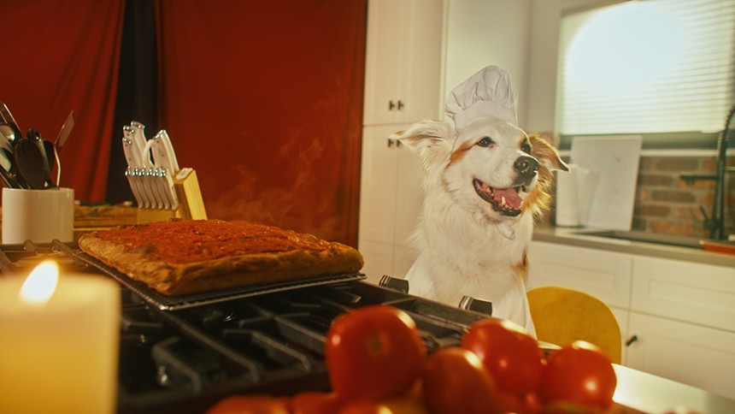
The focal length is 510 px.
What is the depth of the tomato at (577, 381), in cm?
50.6
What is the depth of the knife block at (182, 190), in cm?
172.5
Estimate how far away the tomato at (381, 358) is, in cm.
44.9
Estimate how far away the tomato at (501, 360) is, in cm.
51.1
